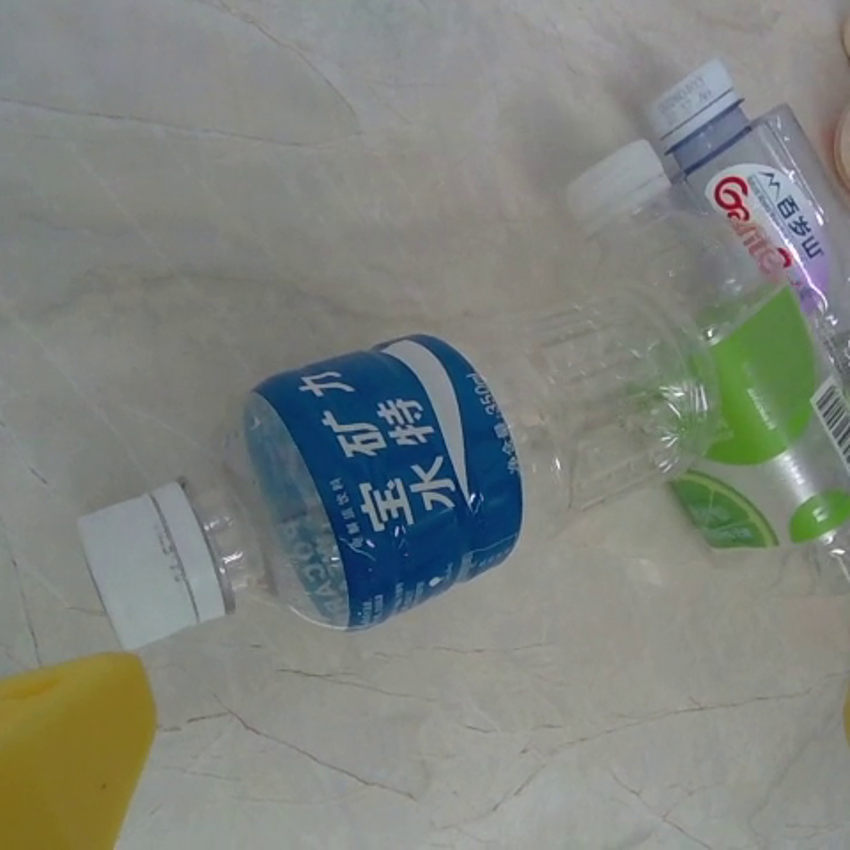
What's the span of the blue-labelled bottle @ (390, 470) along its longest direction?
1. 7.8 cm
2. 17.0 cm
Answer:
2.
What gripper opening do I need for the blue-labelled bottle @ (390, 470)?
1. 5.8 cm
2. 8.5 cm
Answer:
1.
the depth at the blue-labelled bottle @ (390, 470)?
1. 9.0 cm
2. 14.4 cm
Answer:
2.
